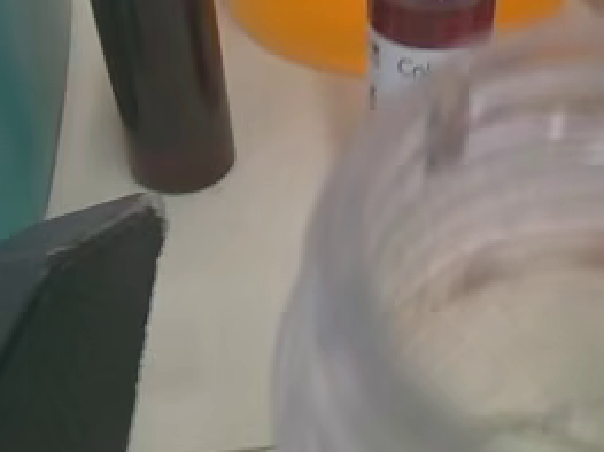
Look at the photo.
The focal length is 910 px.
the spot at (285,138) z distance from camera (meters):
0.34
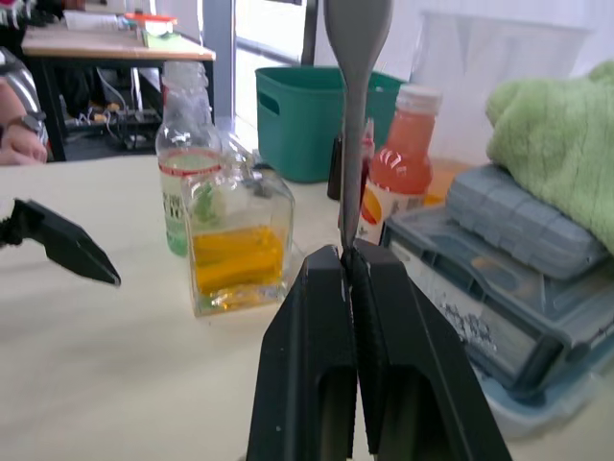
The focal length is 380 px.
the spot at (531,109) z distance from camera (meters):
0.27
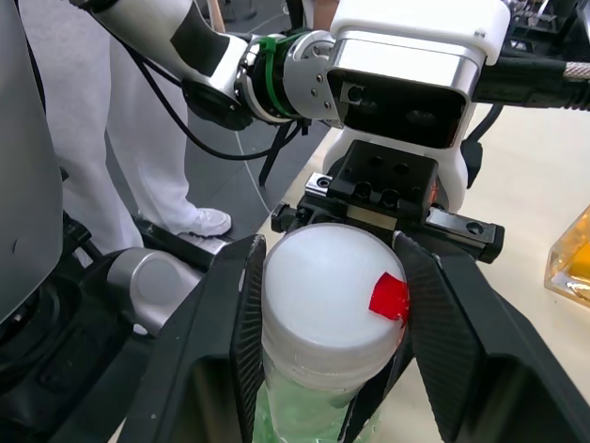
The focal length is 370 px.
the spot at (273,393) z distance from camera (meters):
0.11
